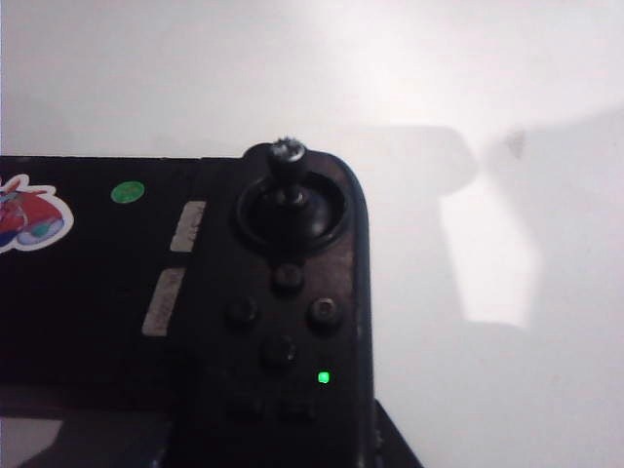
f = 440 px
Where is the cartoon sticker seen at 35,218 left-right relative to the gripper fingers, and how far? left 7.7 cm
Seen from my wrist camera, is the cartoon sticker seen at 35,218 above or below my line, and how far? up 1.5 cm
In the approach direction, what's the distance between the fingertips and the cartoon sticker seen at 35,218? 5.2 cm
